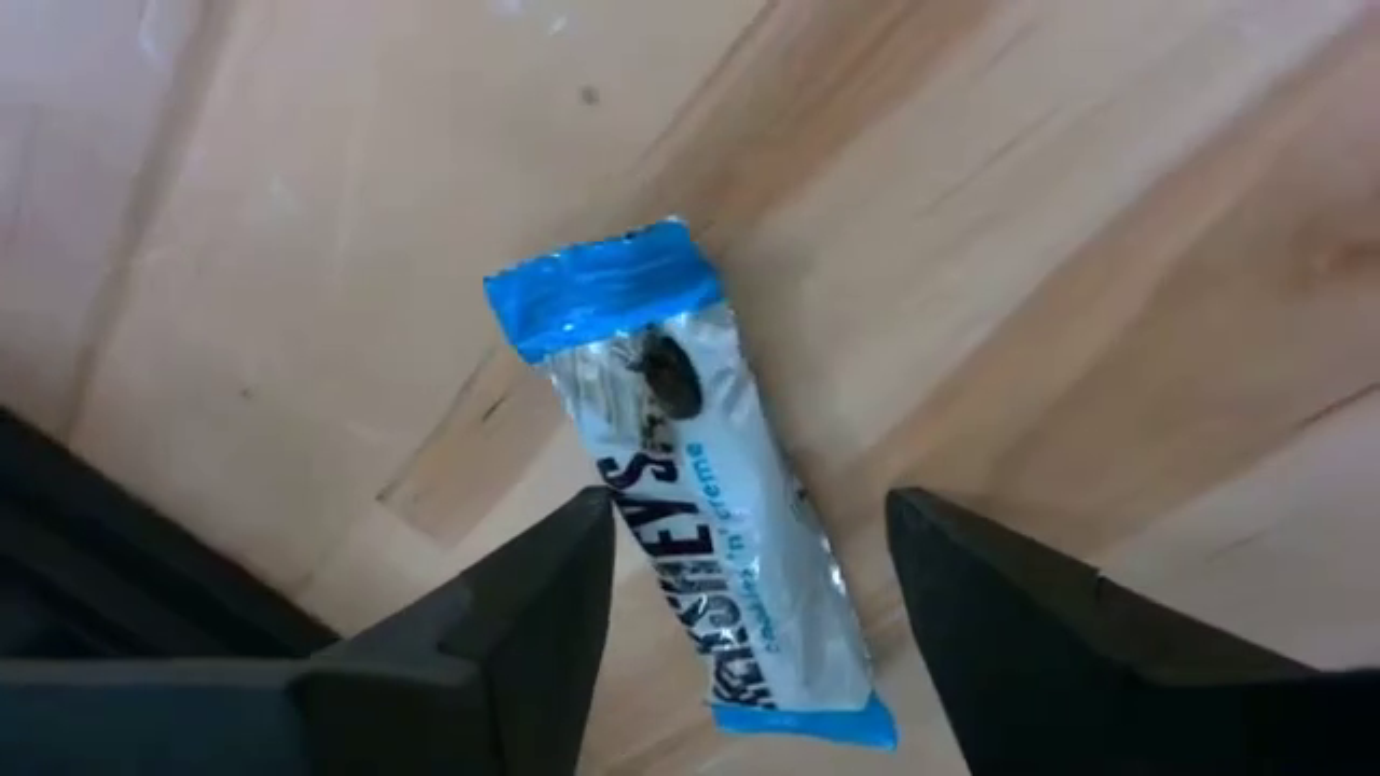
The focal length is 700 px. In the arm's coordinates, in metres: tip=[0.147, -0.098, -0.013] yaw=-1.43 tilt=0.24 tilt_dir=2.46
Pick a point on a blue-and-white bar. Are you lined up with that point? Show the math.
Blue-and-white bar: at (695, 501)
Going straight down, the gripper lands at: (760, 515)
Gap right in the image ≈ -0.008 m
Gap up in the image ≈ 0.011 m
Image right, in the arm's axes = (cos(yaw), sin(yaw)) = (cos(-1.43), sin(-1.43)) = (0.140, -0.990)
Image up, in the arm's axes = (-sin(yaw), cos(yaw)) = (0.990, 0.140)
Move = gap right × image right + gap up × image up = -0.008 × (0.140, -0.990) + 0.011 × (0.990, 0.140) = (0.010, 0.009) m
Goal = tip + move = (0.147, -0.098) + (0.010, 0.009) = (0.157, -0.089) m
Distance to move = √(0.010² + 0.009²) = 0.013 m
Lined up (within 0.02 m)? 0.013 < 0.02, so yes
